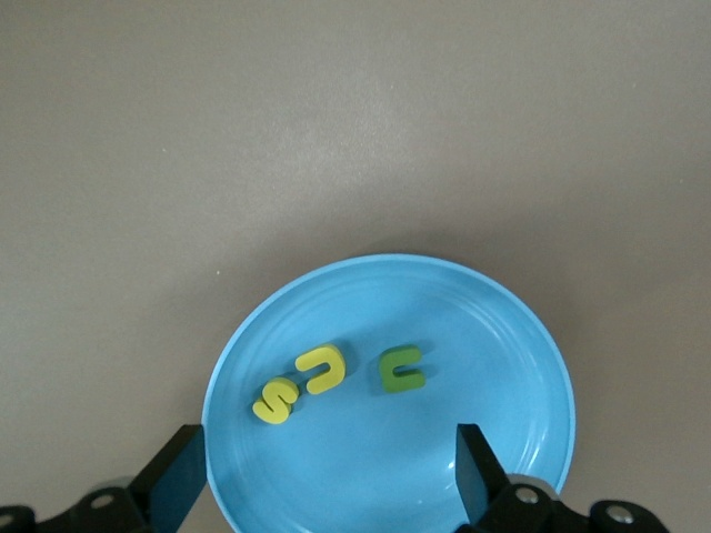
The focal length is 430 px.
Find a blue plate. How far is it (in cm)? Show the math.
Location: (359, 460)
Edges: (207, 393), (571, 393)
Size in the image = 571 - 207 = 364 px
True size ≈ 18.8 cm
Depth = focal length × true size / size in the image = 430 × 18.8 / 364 = 22.2 cm
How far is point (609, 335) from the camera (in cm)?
24.7
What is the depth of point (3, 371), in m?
0.236
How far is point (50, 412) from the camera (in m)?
0.241
